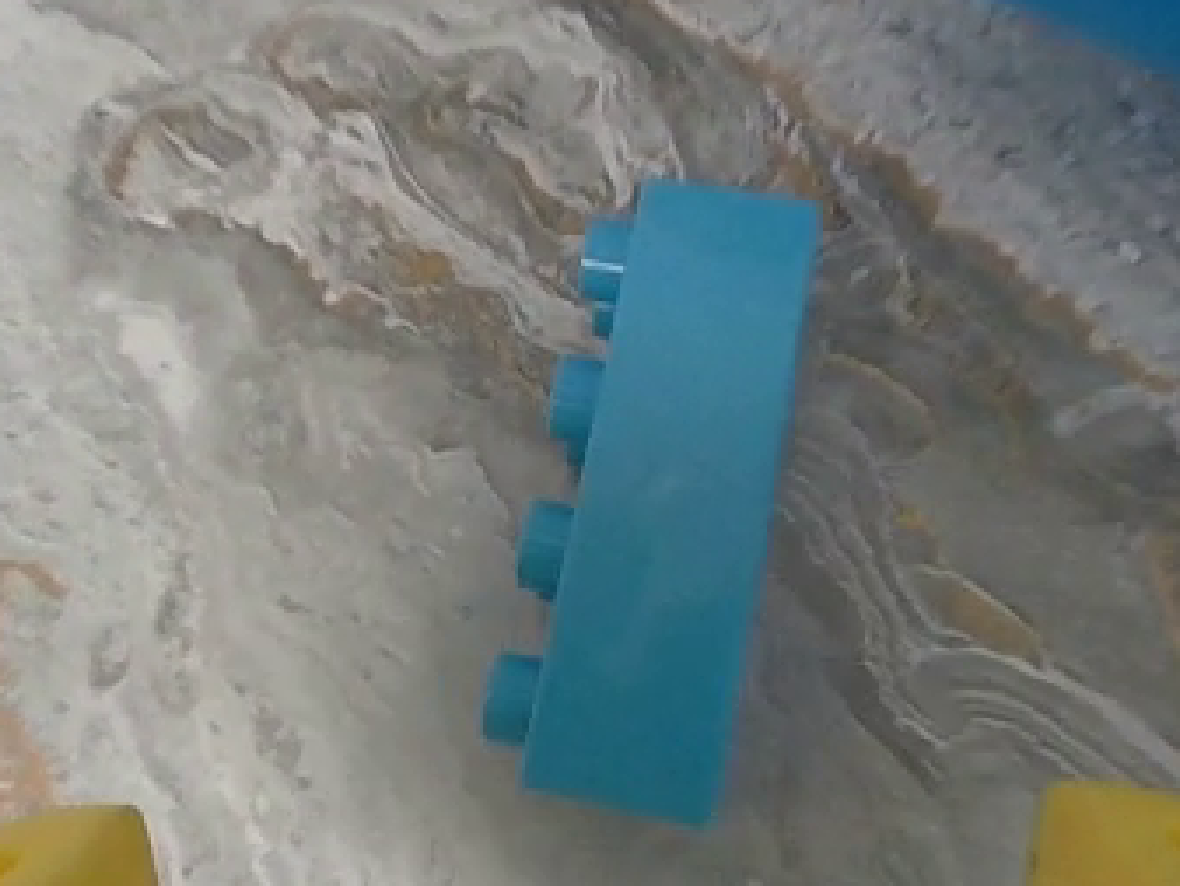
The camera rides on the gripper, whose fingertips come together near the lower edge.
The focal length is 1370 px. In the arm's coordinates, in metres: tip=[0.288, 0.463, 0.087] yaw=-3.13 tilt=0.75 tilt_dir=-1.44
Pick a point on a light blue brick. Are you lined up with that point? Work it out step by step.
Light blue brick: pixel (674, 499)
Spot straight below the gripper: (633, 835)
Offset right in the picture ≈ 0.005 m
Offset up in the picture ≈ 0.032 m
Picture right, in the arm's axes = (cos(yaw), sin(yaw)) = (cos(-3.13), sin(-3.13)) = (-1.000, -0.012)
Picture up, in the arm's axes = (-sin(yaw), cos(yaw)) = (0.012, -1.000)
Move = offset right × picture right + offset up × picture up = 0.005 × (-1.000, -0.012) + 0.032 × (0.012, -1.000) = (-0.005, -0.032) m
New position = tip + move = (0.288, 0.463) + (-0.005, -0.032) = (0.283, 0.431) m
Distance to move = √((-0.005)² + (-0.032)²) = 0.032 m
Lined up (within 0.02 m)? 0.032 ≥ 0.02, so no
